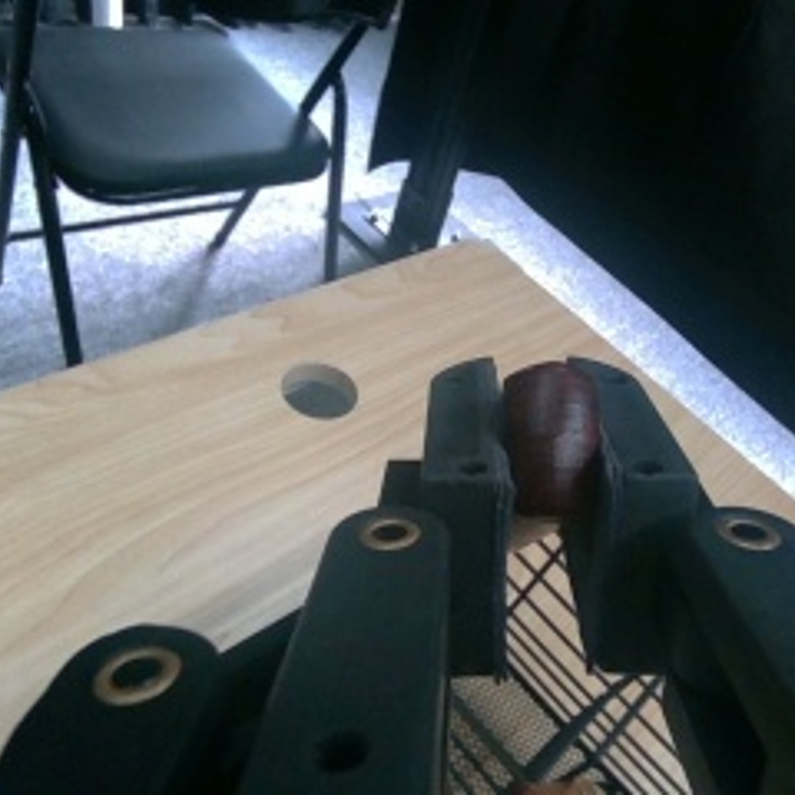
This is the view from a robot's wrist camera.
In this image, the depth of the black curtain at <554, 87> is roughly 1454 mm.
